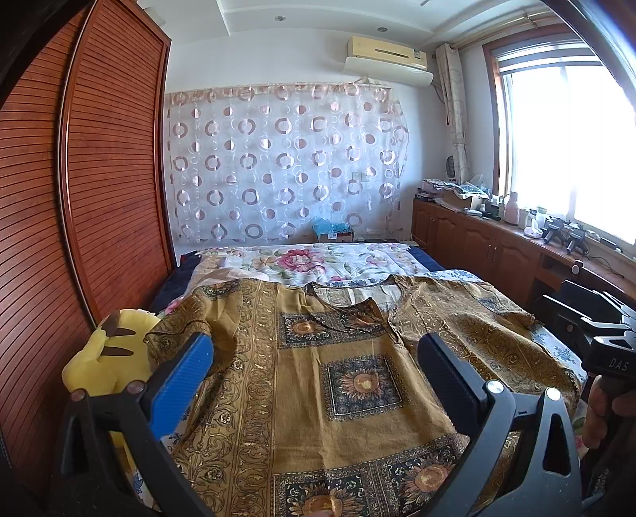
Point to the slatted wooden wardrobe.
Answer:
(99, 179)

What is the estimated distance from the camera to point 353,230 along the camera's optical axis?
2.210 meters

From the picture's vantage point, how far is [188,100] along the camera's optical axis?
1557mm

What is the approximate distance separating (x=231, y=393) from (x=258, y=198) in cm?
195.5

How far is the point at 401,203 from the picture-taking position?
2.193 m

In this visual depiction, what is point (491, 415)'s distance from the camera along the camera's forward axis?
0.149 feet

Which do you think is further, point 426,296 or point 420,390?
point 426,296

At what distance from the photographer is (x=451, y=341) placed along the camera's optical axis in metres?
0.326

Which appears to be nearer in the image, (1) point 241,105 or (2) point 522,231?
(2) point 522,231

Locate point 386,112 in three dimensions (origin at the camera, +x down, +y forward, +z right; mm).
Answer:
(-1375, 1847, 645)

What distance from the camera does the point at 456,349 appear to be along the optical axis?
308 millimetres

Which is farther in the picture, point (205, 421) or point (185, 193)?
point (185, 193)

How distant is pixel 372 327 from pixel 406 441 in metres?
0.199

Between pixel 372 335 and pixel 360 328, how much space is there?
2.6 cm

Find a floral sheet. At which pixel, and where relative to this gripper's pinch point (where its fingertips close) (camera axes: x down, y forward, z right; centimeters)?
(301, 259), offset (-6.2, 120.0, -7.7)

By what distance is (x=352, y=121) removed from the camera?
1858 mm

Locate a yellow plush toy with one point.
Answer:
(107, 358)

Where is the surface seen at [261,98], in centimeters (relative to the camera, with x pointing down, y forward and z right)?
(-139.0, 168.0, -45.7)

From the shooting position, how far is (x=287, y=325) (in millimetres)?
377

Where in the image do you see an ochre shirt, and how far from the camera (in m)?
[338, 397], 0.247 m

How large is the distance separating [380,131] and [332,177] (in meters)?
0.626
